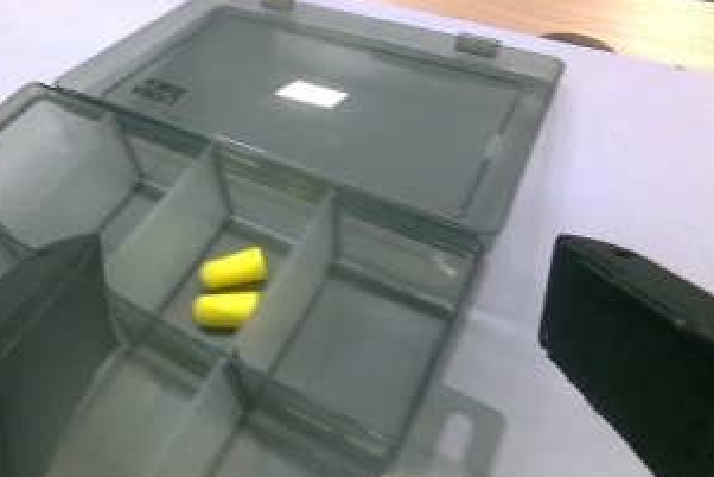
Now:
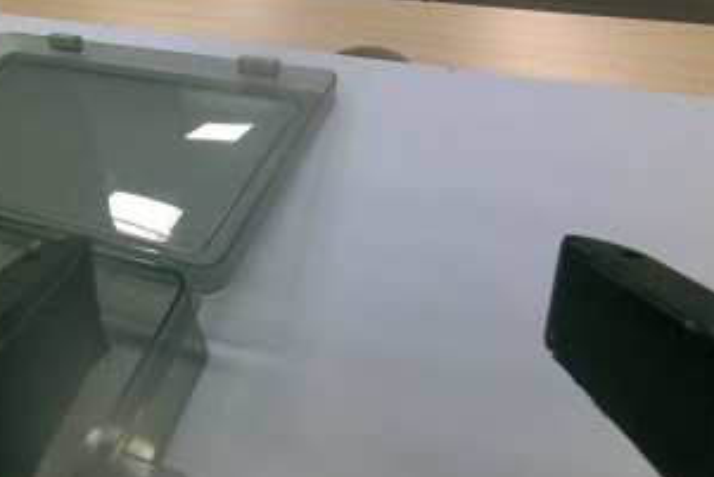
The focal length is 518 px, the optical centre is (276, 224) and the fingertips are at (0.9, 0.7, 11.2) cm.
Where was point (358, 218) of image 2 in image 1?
[591, 207]
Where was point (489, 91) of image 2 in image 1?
out of view
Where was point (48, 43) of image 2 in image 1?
[260, 0]
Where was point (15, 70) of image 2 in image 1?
[227, 22]
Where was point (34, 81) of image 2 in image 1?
[246, 36]
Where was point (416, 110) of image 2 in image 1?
[641, 106]
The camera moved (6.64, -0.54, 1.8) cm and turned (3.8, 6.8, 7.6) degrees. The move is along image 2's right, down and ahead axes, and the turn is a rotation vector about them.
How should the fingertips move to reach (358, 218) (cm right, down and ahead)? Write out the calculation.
In image 1: (591, 207)
Lens distortion: small
With the camera's turn undone = (591, 207) rotated by (-3.8, -6.8, -7.6) degrees = (509, 206)
Disparity in x = 509 - 358 = 151 px
Pixels from centre = 509 - 276 = 233 px
Depth = (focal length × move right - pixels from centre × move ahead) / disparity = (518 × 6.64 - 233 × 1.8) / 151 = (3439.52 - 419.4) / 151 = 3020.12 / 151 = 20.0 cm
Right of the camera = (x - centre x) × depth / focal length = (358 - 276) × 20.0 / 518 = 3.2 cm
Down from the camera = (y - centre y) × depth / focal length = (218 - 224) × 20.0 / 518 = -0.2 cm
Offset = (right, down, depth) - fingertips = (3.2, -0.2, 20.0) - (0.9, 0.7, 11.2) = (2.3, -0.9, 8.8) cm
Between the fingers? no
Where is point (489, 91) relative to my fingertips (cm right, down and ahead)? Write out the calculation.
In image 1: out of view, so can't triangulate
Estimated depth ≈ 23.8 cm
Right of the camera = (x - centre x) × depth / focal length = (489 - 276) × 23.8 / 518 = 9.8 cm
Down from the camera = (y - centre y) × depth / focal length = (91 - 224) × 23.8 / 518 = -6.1 cm
Offset = (right, down, depth) - fingertips = (9.8, -6.1, 23.8) - (0.9, 0.7, 11.2) = (8.9, -6.8, 12.6) cm
Between the fingers? no
